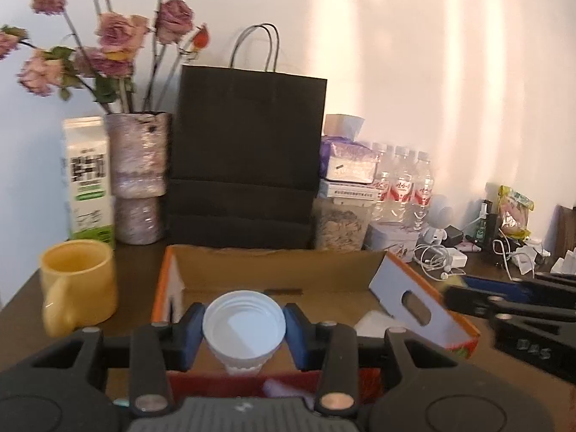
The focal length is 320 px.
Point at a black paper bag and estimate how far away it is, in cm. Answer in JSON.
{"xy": [248, 161], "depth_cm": 53.9}
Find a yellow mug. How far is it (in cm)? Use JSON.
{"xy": [78, 289], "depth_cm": 31.7}
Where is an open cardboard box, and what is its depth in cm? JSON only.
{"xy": [273, 272], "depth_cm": 45.1}
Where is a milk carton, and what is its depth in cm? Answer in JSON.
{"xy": [88, 187], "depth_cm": 47.5}
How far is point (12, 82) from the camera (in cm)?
53.1
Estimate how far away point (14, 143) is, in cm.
58.4
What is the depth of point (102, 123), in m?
0.48
